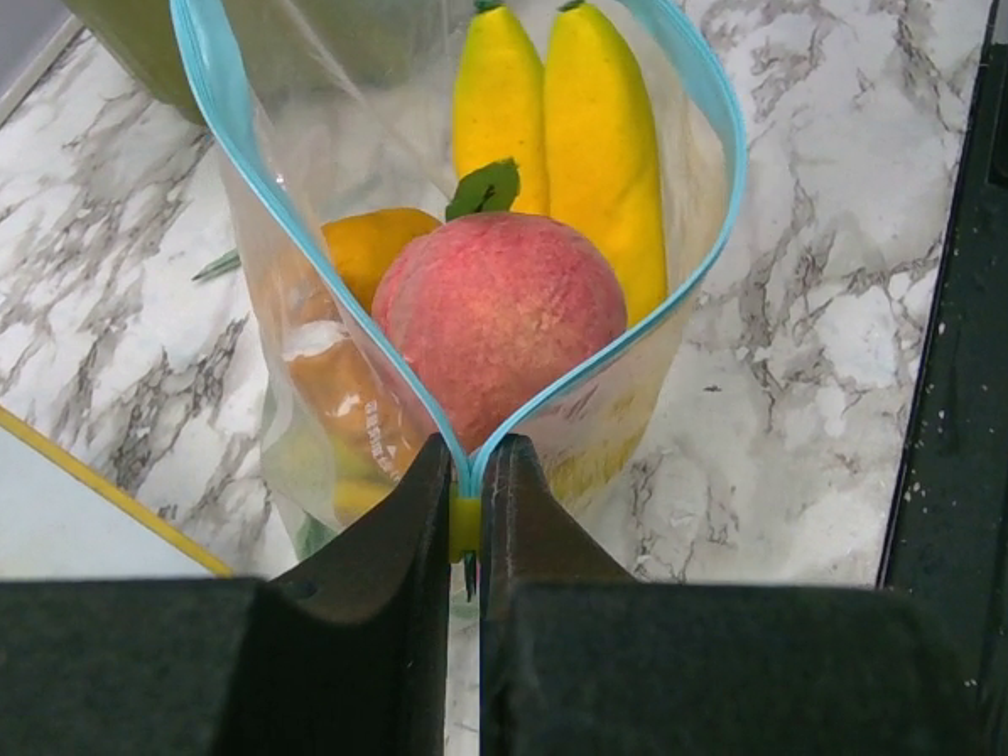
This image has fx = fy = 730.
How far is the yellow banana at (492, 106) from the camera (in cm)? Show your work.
Actual size ~ 2.8 cm
Edges: (452, 108), (540, 104)
Apparent size = sqrt((540 - 452)**2 + (108 - 104)**2) = 88 px
Depth = focal length * actual size / apparent size = 730 * 2.8 / 88 = 23.2 cm
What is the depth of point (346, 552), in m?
0.09
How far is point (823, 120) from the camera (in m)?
0.44
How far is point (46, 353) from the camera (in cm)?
47.7
